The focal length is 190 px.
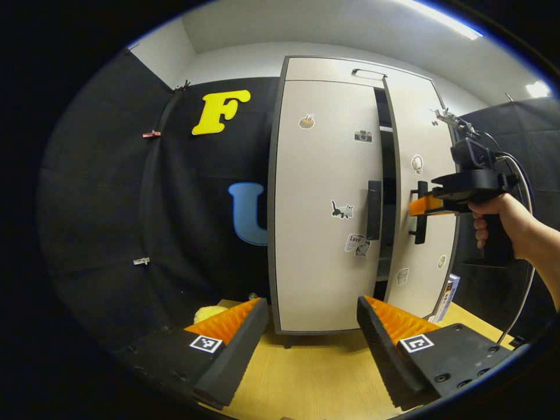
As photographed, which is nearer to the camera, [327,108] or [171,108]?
[327,108]

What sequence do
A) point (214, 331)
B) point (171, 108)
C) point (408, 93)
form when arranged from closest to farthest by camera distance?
point (214, 331), point (408, 93), point (171, 108)

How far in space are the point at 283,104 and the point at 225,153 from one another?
0.489 meters

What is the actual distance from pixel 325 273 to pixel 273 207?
22.5cm

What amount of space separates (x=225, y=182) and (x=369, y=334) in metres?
0.847

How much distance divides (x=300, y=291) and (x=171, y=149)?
947mm

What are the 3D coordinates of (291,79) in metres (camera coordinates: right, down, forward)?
(0.014, -0.427, 0.413)

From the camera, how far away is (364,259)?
0.413m

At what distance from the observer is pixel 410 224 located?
0.338m

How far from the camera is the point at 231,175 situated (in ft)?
2.743

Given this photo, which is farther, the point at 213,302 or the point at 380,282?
the point at 213,302

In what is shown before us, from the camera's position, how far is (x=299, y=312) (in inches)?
17.53

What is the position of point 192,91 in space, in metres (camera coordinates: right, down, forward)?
(-0.567, -0.794, 0.823)

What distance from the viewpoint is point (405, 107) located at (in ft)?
1.072

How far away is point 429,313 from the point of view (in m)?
0.377

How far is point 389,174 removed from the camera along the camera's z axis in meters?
0.392

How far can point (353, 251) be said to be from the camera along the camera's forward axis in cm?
41.5

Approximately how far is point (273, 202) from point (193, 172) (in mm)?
604

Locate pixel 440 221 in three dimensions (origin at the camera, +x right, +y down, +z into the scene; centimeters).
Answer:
(41.4, 3.3, 35.5)

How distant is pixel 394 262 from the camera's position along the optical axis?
0.336m

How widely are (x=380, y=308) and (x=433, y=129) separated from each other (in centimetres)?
53.5

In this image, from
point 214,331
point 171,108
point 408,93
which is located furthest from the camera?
point 171,108
